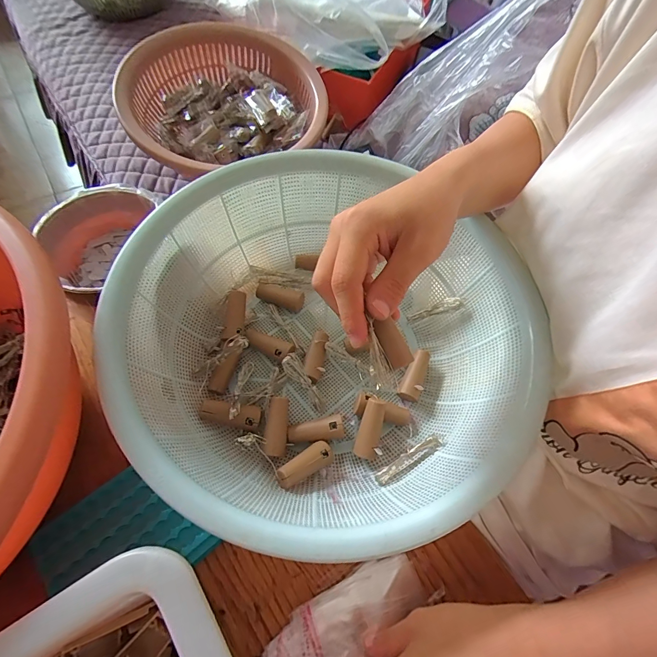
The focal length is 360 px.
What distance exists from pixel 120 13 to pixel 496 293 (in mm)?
951

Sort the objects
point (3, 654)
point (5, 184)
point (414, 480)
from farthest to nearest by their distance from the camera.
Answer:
point (5, 184) → point (414, 480) → point (3, 654)

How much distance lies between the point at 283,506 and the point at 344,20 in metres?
0.674

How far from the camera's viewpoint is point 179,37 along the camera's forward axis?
0.529 metres

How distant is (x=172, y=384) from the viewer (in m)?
0.300

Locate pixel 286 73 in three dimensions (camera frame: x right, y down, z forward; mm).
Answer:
(-67, -410, 573)

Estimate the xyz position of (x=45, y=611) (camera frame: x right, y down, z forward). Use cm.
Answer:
(-13.5, 13.5, 17.0)

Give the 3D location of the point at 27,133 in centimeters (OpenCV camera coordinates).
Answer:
(-107.4, -69.5, 127.3)

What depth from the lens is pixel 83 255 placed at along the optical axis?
0.361 meters

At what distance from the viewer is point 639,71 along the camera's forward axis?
19.2cm

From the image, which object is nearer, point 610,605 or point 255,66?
point 610,605

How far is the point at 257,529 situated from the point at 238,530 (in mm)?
11

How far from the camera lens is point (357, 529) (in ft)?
0.703

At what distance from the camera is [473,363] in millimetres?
330

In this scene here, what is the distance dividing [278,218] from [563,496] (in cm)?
36.1

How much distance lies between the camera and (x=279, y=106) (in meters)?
0.523

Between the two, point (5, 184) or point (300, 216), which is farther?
point (5, 184)

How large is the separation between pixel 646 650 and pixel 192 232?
1.404ft

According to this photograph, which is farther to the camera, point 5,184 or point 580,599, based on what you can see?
point 5,184

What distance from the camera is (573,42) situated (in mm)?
253

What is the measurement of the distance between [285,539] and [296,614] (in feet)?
0.366

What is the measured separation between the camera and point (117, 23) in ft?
2.428

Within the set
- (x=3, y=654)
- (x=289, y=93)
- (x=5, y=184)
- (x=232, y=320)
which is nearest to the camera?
(x=3, y=654)
